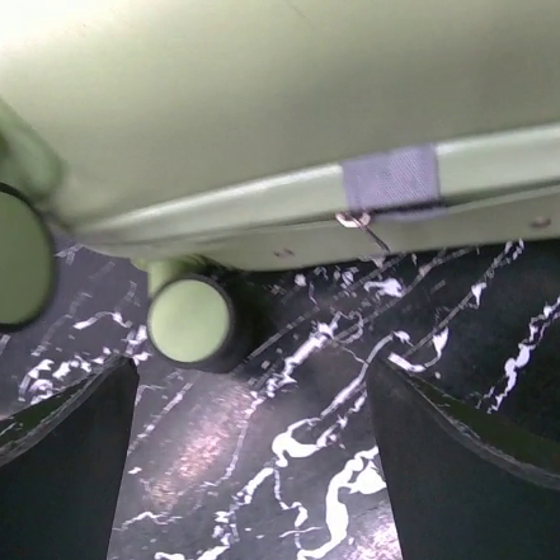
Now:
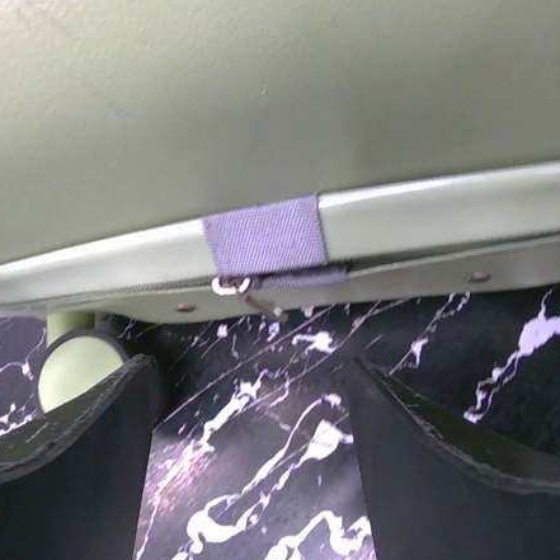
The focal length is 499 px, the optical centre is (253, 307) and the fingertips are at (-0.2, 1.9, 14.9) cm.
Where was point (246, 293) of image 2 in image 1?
[366, 226]
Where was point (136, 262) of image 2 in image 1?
[280, 199]
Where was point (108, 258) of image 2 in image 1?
[258, 195]
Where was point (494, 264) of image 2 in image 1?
[555, 209]
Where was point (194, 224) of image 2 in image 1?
[334, 166]
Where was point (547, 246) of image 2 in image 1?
out of view
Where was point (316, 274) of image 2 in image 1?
[420, 211]
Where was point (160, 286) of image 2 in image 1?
[293, 221]
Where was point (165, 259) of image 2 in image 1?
[304, 197]
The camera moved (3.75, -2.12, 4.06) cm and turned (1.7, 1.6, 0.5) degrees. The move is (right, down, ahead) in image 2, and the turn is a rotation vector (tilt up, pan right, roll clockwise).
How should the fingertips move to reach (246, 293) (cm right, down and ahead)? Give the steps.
Same point in image 1: (366, 226)
Lens distortion: small
Corrected for the turn = (366, 226) rotated by (-1.7, -1.6, -0.5) degrees = (350, 241)
Parallax in x = 350 − 246 = 104 px
Pixels from centre = 350 − 253 = 97 px
Depth = (focal length × move right − pixels from centre × move ahead) ÷ parallax = (499 × 3.75 − 97 × 4.06) ÷ 104 = (1871.25 − 393.82) ÷ 104 = 1477.43 ÷ 104 = 14.2 cm
Right of the camera = (x − centre x) × depth ÷ focal length = (246 − 253) × 14.2 ÷ 499 = -0.2 cm
Down from the camera = (y − centre y) × depth ÷ focal length = (293 − 307) × 14.2 ÷ 499 = -0.4 cm
From the fingertips = (right, down, depth) − fingertips = (-0.2, -0.4, 14.2) − (-0.2, 1.9, 14.9) = (0.0, -2.3, -0.7) cm
Between the fingers? no
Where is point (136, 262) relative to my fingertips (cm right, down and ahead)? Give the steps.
Same point in image 1: (280, 199)
Lens distortion: small
Corrected for the turn = (280, 199) rotated by (-1.7, -1.6, -0.5) degrees = (265, 214)
Parallax in x = 265 − 136 = 129 px
Pixels from centre = 265 − 253 = 12 px
Depth = (focal length × move right − pixels from centre × move ahead) ÷ parallax = (499 × 3.75 − 12 × 4.06) ÷ 129 = (1871.25 − 48.72) ÷ 129 = 1822.53 ÷ 129 = 14.1 cm
Right of the camera = (x − centre x) × depth ÷ focal length = (136 − 253) × 14.1 ÷ 499 = -3.3 cm
Down from the camera = (y − centre y) × depth ÷ focal length = (262 − 307) × 14.1 ÷ 499 = -1.3 cm
From the fingertips = (right, down, depth) − fingertips = (-3.3, -1.3, 14.1) − (-0.2, 1.9, 14.9) = (-3.1, -3.2, -0.8) cm
Between the fingers? no
